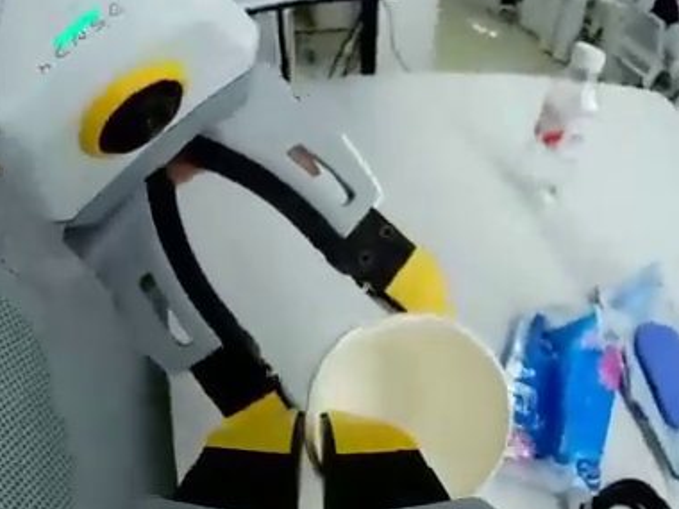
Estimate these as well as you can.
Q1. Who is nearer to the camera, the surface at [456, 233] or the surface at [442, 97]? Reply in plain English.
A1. The surface at [456, 233], I think.

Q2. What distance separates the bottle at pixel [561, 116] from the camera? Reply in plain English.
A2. 30.6 cm or so.

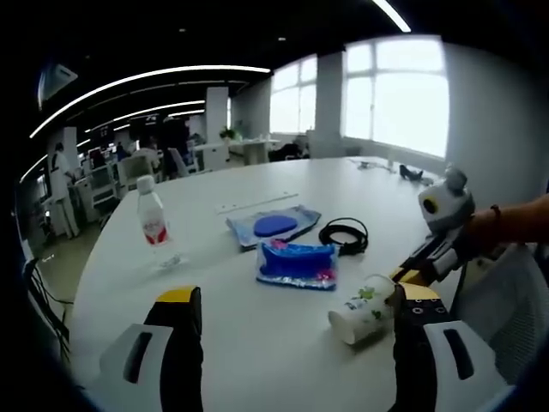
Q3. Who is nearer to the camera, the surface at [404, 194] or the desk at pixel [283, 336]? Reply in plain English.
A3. The desk at pixel [283, 336], I think.

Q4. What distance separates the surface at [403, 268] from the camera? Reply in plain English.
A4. 20.4 cm or so.

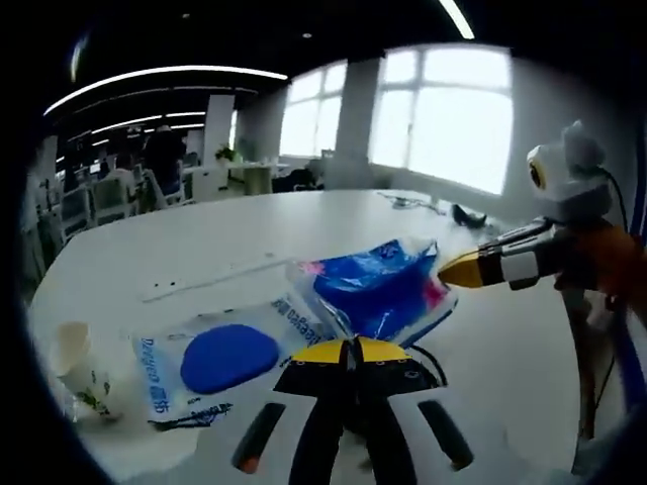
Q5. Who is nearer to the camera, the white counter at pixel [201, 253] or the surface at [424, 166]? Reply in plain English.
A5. The white counter at pixel [201, 253], I think.

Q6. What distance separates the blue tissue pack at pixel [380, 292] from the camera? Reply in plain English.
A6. 15.4 cm or so.

